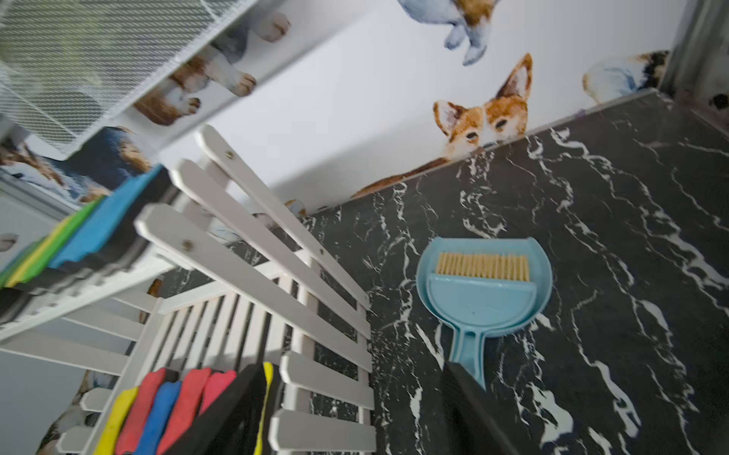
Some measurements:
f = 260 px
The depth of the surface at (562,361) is 24.8 cm.
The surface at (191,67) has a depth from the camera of 40.4 cm.
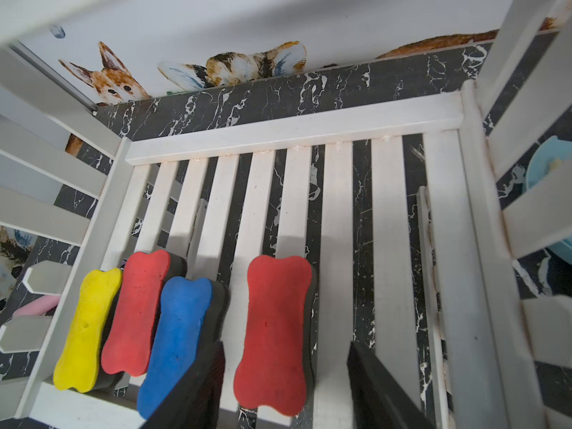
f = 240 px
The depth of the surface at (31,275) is 17.0 cm.
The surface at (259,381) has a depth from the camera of 11.5 cm.
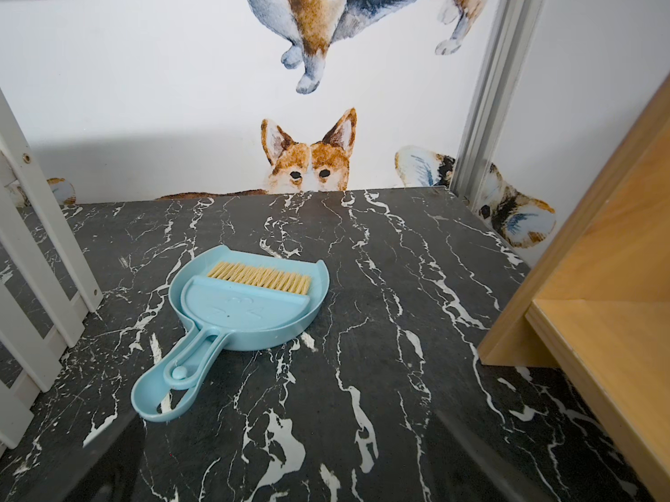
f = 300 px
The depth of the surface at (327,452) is 18.7 cm.
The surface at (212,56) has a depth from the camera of 39.3 cm.
